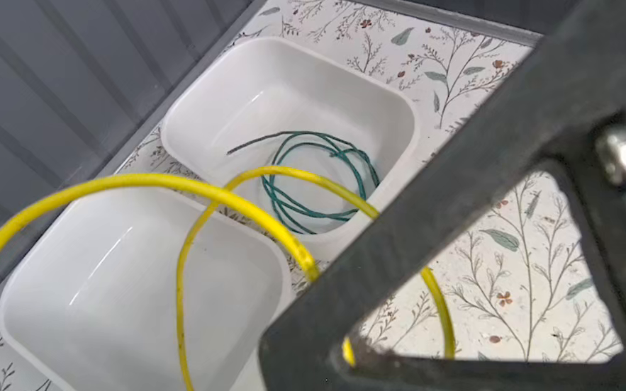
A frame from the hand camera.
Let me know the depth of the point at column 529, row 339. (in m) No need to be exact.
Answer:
0.35 m.
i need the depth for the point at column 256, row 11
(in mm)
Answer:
680 mm.
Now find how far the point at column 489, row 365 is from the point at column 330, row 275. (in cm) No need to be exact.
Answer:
3 cm.
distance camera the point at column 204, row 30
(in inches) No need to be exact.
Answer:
26 in.
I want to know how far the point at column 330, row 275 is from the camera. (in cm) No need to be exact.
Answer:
8 cm.
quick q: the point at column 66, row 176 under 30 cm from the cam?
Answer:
No.
